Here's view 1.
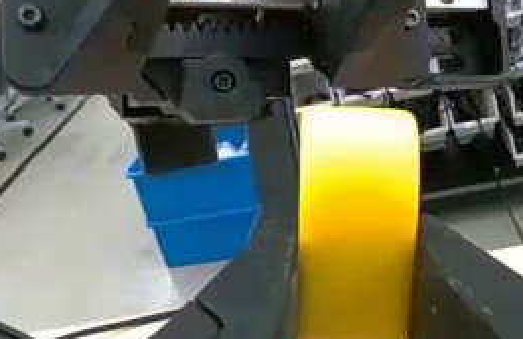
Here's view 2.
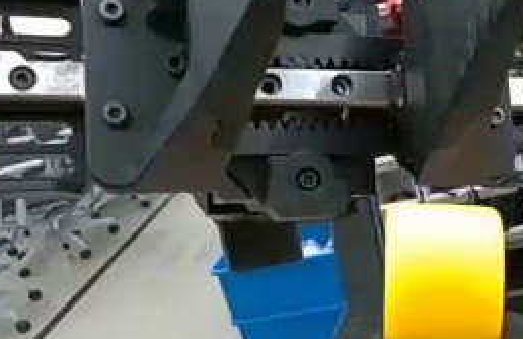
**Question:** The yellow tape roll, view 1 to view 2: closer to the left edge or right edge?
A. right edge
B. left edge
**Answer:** A.

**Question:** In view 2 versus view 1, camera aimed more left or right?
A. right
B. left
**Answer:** B.

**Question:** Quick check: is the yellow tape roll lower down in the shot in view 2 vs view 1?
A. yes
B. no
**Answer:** A.

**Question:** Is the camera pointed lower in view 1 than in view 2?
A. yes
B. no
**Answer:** A.

